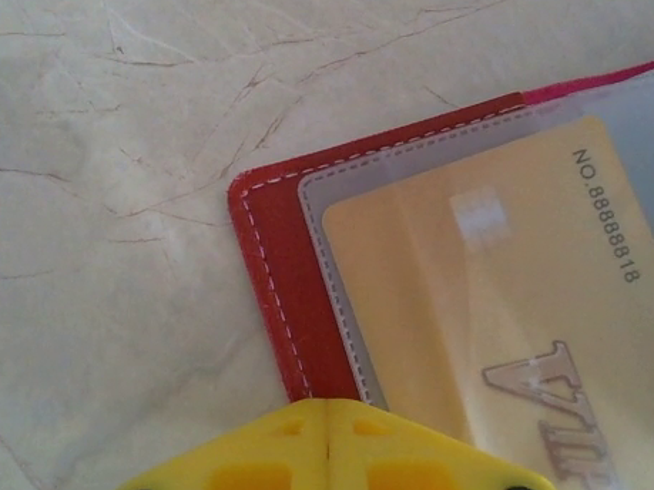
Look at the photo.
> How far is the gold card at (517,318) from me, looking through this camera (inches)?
3.9 inches.
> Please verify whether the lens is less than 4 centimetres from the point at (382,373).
No.
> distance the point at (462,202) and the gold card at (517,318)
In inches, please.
0.9 inches.
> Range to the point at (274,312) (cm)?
10.0 centimetres.
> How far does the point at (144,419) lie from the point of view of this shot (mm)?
94 millimetres.
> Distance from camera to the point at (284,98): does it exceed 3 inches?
Yes.
